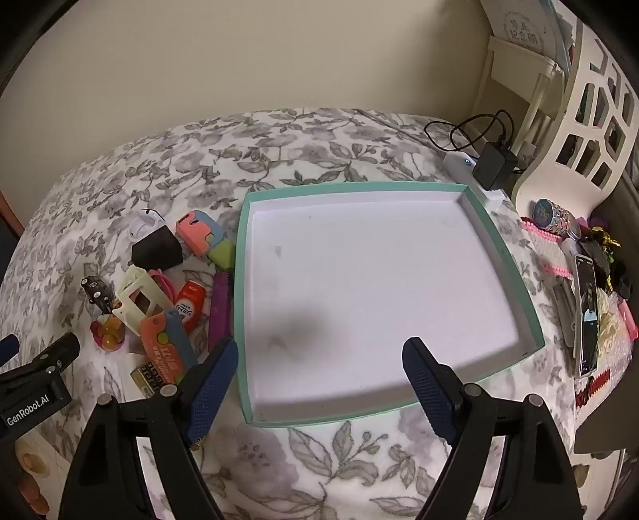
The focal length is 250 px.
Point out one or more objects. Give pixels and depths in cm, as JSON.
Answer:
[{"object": "bare green tray", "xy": [240, 304], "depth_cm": 20.0}]

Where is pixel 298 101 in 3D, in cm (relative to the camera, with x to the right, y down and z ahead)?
(-4.4, -37.5, 43.4)

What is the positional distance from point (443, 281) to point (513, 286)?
0.091 m

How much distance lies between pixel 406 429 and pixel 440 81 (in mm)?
652

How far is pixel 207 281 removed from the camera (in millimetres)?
233

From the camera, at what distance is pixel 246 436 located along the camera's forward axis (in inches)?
6.33

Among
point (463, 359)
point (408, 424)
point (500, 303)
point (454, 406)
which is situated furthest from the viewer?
point (500, 303)

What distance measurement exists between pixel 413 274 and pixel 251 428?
20.7cm

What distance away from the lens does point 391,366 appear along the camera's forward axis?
190mm

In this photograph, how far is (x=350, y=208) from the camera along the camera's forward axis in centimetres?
27.7

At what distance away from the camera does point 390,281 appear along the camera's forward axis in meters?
0.230

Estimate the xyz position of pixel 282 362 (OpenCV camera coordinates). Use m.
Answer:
(-0.029, 0.072, 0.193)

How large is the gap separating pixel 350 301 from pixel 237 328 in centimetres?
10.1

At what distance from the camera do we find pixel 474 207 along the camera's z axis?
26.3cm

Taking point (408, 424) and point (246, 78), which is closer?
point (408, 424)

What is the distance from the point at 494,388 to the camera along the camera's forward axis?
0.172 meters

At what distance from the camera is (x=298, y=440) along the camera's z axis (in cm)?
16.1
